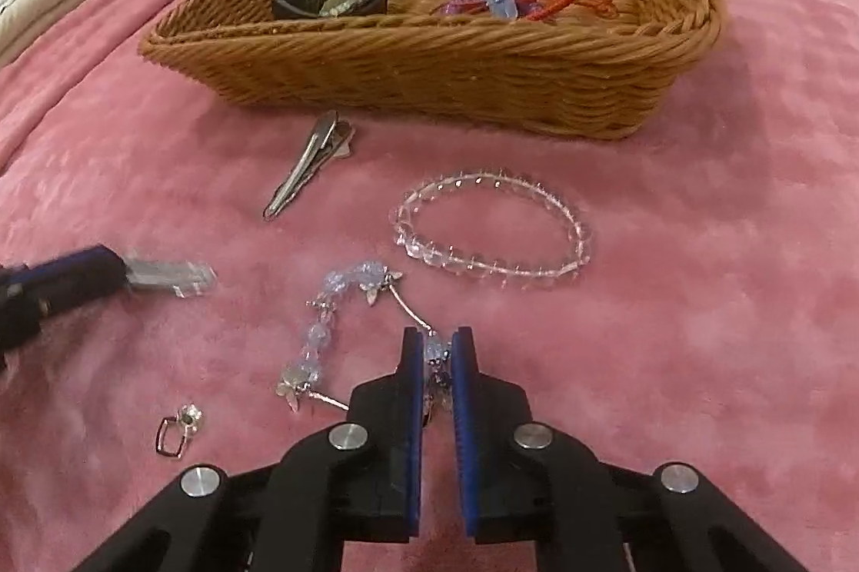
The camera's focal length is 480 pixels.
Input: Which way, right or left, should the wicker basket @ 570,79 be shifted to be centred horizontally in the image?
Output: left
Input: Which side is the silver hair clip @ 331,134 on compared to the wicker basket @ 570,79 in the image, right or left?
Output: left
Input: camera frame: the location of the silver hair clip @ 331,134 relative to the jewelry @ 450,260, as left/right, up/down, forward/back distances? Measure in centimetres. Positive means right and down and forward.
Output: [-5.1, -5.2, +3.9]
